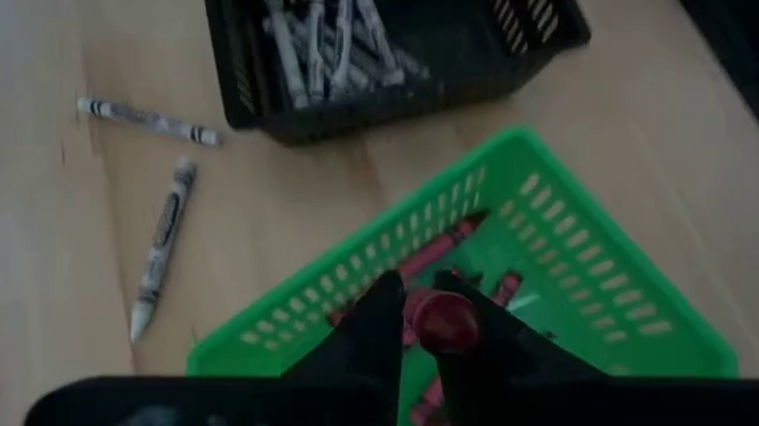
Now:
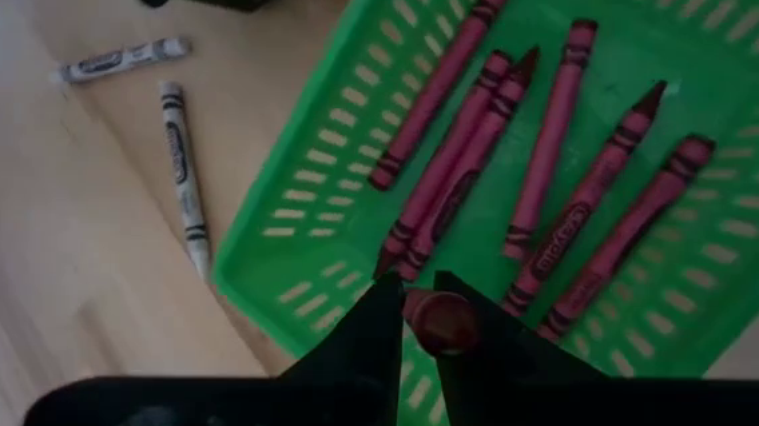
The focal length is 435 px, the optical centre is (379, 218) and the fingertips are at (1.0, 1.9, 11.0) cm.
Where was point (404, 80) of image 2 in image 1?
[388, 260]
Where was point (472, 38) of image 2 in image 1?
[442, 248]
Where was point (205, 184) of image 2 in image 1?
[177, 257]
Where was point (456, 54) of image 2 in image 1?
[427, 253]
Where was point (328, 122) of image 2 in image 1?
[331, 272]
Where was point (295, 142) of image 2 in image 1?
[306, 280]
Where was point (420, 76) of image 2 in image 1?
[397, 259]
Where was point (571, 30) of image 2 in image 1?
[505, 275]
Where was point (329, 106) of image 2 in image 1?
[339, 263]
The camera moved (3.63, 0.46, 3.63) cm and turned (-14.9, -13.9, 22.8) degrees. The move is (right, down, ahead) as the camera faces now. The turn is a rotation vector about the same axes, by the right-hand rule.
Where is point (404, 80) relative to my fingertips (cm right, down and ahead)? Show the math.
Match in image 1: (388, 260)
Lens distortion: small
Corrected for the turn = (388, 260) rotated by (14.9, 13.9, -22.8) degrees = (488, 119)
Parallax in x = 488 − 404 = 84 px
Pixels from centre = 488 − 379 = 109 px
Depth = (focal length × move right − pixels from centre × move ahead) / parallax = (435 × 3.63 − 109 × 3.63) / 84 = (1579.05 − 395.67) / 84 = 1183.38 / 84 = 14.1 cm
Right of the camera = (x − centre x) × depth / focal length = (404 − 379) × 14.1 / 435 = 0.8 cm
Down from the camera = (y − centre y) × depth / focal length = (80 − 218) × 14.1 / 435 = -4.5 cm
Offset = (right, down, depth) − fingertips = (0.8, -4.5, 14.1) − (1.0, 1.9, 11.0) = (-0.2, -6.4, 3.1) cm
Between the fingers? no
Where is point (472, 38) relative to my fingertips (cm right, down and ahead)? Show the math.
Match in image 1: (442, 248)
Lens distortion: small
Corrected for the turn = (442, 248) rotated by (14.9, 13.9, -22.8) degrees = (541, 82)
Parallax in x = 541 − 472 = 69 px
Pixels from centre = 541 − 379 = 162 px
Depth = (focal length × move right − pixels from centre × move ahead) / parallax = (435 × 3.63 − 162 × 3.63) / 69 = (1579.05 − 588.06) / 69 = 990.99 / 69 = 14.4 cm
Right of the camera = (x − centre x) × depth / focal length = (472 − 379) × 14.4 / 435 = 3.1 cm
Down from the camera = (y − centre y) × depth / focal length = (38 − 218) × 14.4 / 435 = -6.0 cm
Offset = (right, down, depth) − fingertips = (3.1, -6.0, 14.4) − (1.0, 1.9, 11.0) = (2.1, -7.9, 3.4) cm
Between the fingers? no
